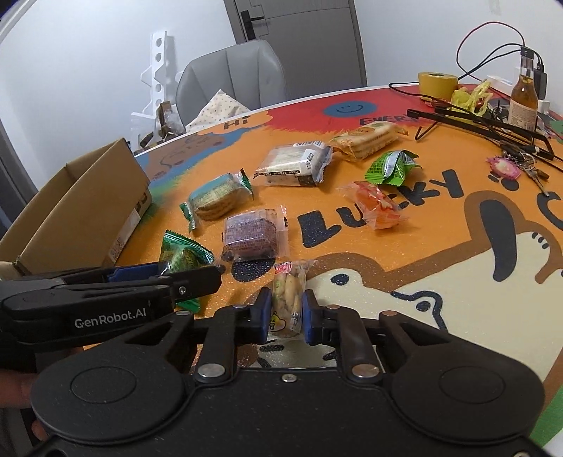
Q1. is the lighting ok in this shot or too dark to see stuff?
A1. It's evenly lit and bright enough to see the items clearly.

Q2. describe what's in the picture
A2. A black gripper reaches over a colorful painted table with several small wrapped snacks, a cardboard box on the left, and a bottle and cables at the back right.

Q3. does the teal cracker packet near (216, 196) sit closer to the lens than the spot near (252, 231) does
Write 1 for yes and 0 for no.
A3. 0

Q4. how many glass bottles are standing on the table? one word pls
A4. One

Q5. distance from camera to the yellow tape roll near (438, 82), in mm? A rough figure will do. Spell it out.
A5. Three hundred sixty-three millimetres.

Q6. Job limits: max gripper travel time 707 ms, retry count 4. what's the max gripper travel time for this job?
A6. The max gripper travel time is 707 ms.

